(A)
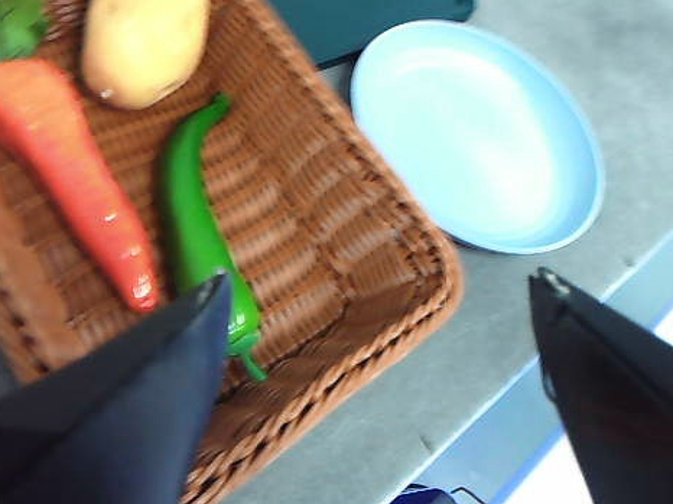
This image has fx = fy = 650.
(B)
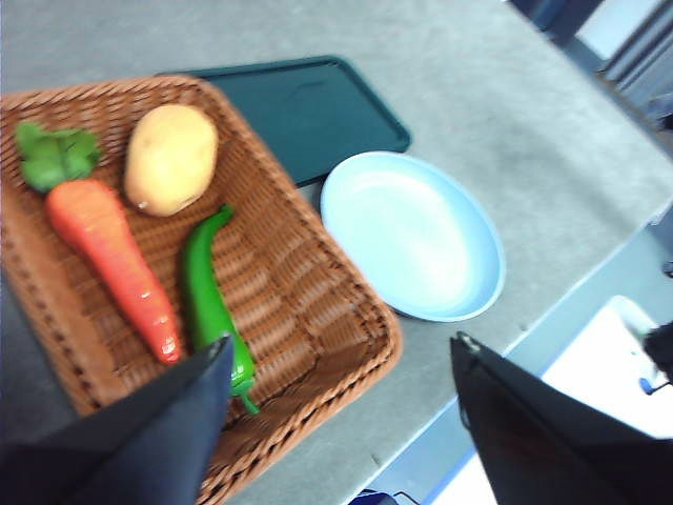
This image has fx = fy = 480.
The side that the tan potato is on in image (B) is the left.
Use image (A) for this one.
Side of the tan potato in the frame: left.
